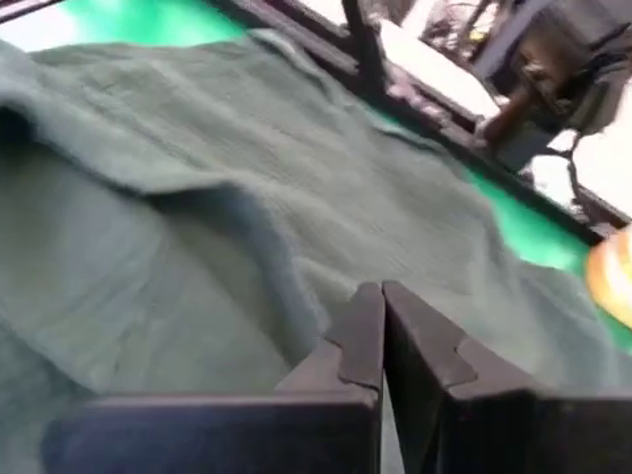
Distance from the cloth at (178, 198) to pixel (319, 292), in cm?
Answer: 8.6
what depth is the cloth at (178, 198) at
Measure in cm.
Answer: 18.4
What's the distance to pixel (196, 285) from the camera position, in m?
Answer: 0.182
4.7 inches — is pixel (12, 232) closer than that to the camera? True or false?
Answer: False.
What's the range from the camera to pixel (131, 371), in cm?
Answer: 15.7
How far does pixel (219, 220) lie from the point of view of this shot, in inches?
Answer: 7.6
